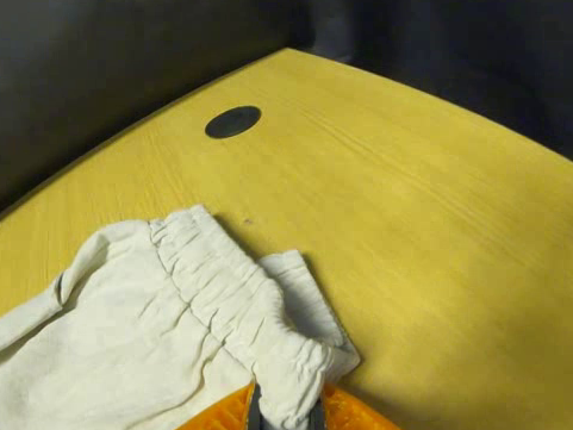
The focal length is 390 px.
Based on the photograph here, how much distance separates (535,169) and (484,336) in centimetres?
14.7

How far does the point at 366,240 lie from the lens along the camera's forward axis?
0.714ft

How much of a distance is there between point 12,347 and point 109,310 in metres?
0.090

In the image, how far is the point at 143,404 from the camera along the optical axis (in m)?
0.152

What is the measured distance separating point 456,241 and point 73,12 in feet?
1.396

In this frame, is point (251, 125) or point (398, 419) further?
point (251, 125)

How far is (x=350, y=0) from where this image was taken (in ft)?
1.630

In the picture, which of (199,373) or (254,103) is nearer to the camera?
(199,373)

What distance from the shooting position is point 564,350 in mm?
132

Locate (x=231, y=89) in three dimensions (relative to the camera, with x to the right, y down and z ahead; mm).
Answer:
(-63, -166, 420)

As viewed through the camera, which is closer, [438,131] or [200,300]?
[200,300]

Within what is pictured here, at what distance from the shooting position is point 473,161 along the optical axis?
9.69 inches

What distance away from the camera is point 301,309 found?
0.587 feet

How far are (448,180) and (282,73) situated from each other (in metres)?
0.273

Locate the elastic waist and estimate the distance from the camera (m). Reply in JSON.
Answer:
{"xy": [229, 299], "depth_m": 0.179}

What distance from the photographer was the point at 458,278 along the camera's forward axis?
18.0cm

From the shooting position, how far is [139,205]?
0.300 m

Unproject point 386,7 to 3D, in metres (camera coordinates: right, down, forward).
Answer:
(0.169, -0.398, 0.539)
